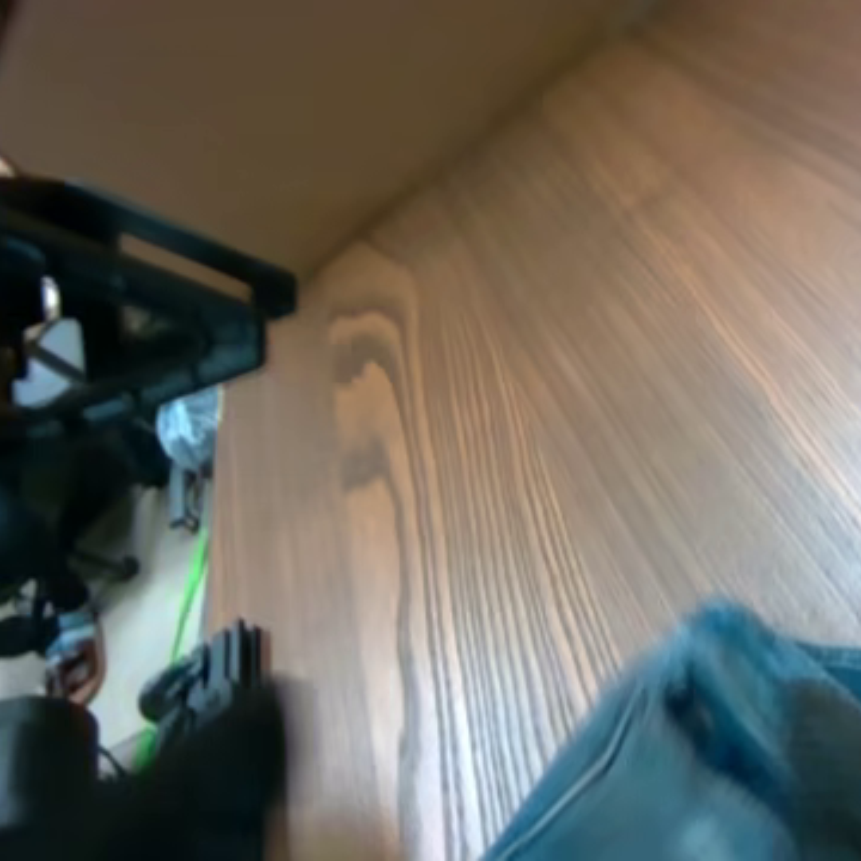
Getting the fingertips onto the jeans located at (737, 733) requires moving 8.1 centimetres right, 17.1 centimetres down and 16.3 centimetres forward.
